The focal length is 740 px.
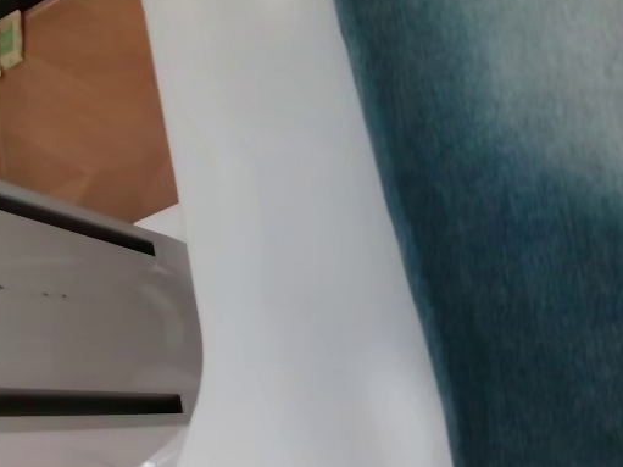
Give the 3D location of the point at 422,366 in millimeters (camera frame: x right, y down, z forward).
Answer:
(34, 41, 229)

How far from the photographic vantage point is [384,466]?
0.748ft

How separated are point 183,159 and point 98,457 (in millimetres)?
463

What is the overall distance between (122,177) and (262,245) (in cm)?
115.6

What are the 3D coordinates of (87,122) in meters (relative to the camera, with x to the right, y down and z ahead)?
(-0.427, -0.212, 1.433)

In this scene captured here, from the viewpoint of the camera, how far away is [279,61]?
27.6cm

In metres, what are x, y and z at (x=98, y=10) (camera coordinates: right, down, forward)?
(-0.418, -0.439, 1.477)

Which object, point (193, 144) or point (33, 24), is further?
point (33, 24)

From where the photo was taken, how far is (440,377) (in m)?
0.223

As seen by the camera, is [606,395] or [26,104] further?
[26,104]

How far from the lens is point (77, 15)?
1.498m

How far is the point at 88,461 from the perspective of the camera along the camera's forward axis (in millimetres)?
667

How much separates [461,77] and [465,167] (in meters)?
0.031

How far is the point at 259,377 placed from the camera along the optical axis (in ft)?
0.832

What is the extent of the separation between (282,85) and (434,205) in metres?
0.078

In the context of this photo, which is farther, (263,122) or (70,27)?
(70,27)

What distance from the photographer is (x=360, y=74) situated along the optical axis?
257mm

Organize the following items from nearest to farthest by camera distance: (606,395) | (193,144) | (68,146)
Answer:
(606,395), (193,144), (68,146)

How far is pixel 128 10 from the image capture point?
1441 millimetres

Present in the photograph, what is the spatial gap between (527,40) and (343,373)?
0.123 metres

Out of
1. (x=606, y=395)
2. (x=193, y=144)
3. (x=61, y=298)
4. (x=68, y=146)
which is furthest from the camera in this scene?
(x=68, y=146)

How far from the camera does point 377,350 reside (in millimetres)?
236
